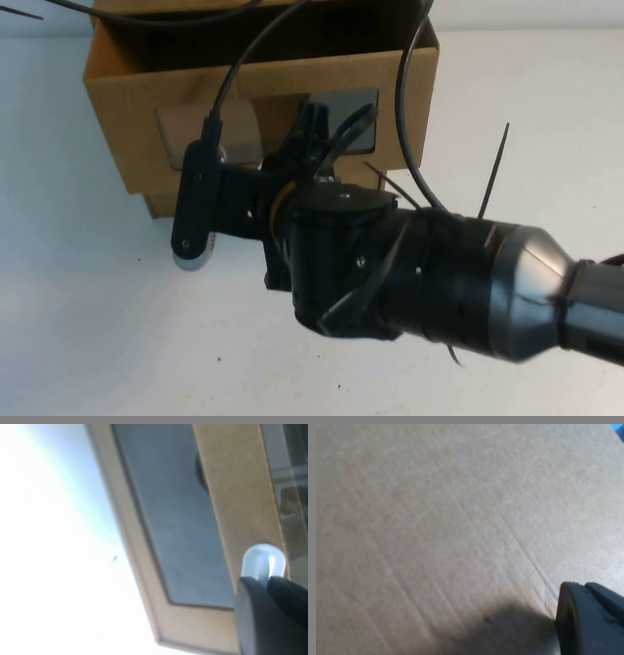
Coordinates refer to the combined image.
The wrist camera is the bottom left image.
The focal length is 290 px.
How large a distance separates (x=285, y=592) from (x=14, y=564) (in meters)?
0.198

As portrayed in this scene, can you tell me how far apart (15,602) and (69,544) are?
0.067 meters

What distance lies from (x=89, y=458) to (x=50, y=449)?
41 mm

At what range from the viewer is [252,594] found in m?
0.094

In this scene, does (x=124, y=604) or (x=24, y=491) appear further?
(x=124, y=604)

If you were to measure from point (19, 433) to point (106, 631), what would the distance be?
0.634ft

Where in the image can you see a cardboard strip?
(236,495)

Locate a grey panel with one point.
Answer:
(163,520)

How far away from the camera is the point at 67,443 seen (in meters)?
0.273

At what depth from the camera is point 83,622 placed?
267 millimetres

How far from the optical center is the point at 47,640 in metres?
0.240

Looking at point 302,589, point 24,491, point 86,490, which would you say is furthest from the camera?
point 86,490

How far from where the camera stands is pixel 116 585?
299mm

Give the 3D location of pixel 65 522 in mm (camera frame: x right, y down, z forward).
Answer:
(-76, -18, 264)

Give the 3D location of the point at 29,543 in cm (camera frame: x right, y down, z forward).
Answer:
(-9.8, 0.1, 23.8)

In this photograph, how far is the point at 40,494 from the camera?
0.249 m

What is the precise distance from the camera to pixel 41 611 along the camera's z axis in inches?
9.42

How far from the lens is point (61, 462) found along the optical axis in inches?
10.51

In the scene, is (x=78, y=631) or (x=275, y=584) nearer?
(x=275, y=584)
